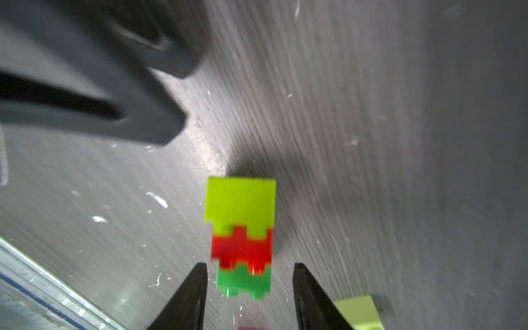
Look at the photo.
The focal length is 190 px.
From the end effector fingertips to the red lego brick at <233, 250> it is 1.7 centimetres.
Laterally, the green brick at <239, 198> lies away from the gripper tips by 0.8 centimetres to the left.
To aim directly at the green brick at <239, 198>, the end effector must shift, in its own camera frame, up.
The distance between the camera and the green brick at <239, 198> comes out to 8.5 centimetres.
